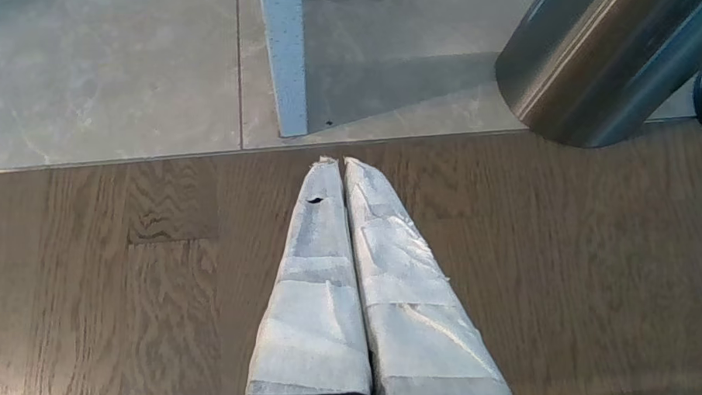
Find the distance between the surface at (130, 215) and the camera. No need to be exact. approximately 72 centimeters
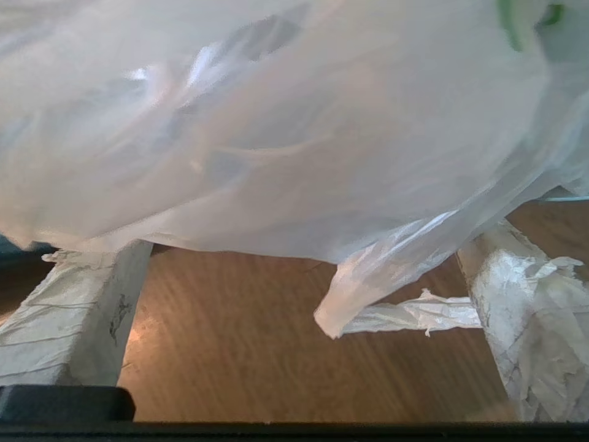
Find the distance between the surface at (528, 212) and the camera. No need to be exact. approximately 42 centimeters
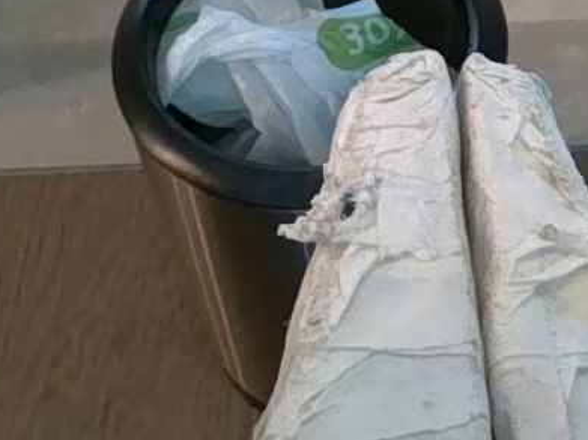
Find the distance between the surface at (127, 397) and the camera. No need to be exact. approximately 79 centimeters
